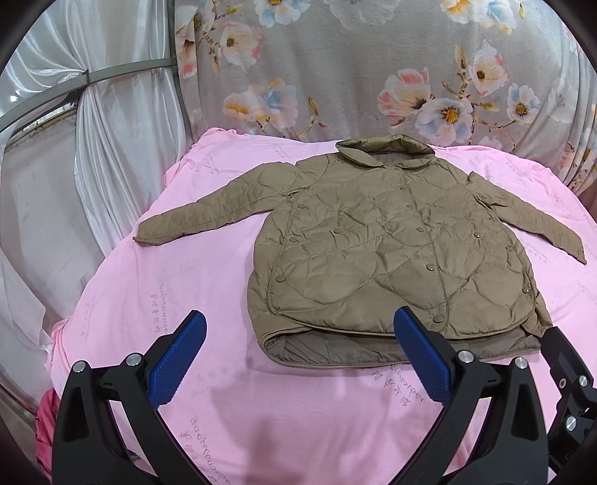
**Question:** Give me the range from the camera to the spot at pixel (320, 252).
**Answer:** 13.5 inches from the camera.

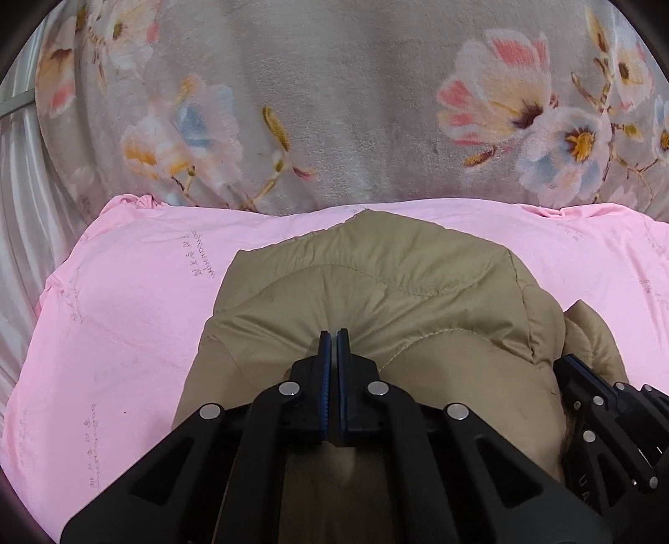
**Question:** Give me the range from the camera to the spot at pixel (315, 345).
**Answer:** 4.7 inches from the camera.

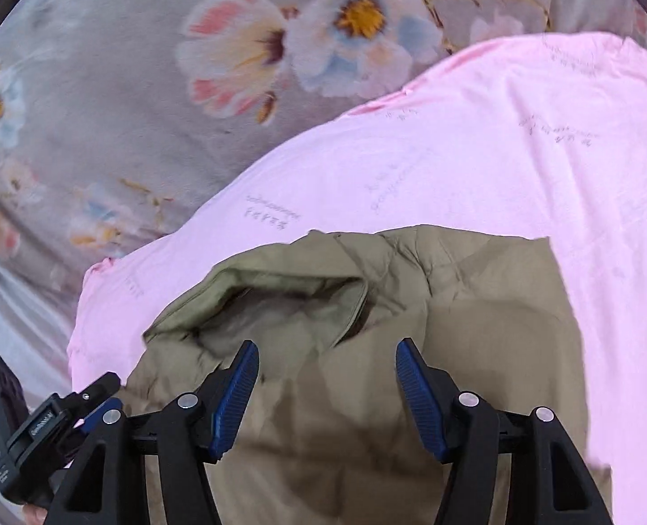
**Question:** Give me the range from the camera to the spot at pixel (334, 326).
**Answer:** 6.8 inches from the camera.

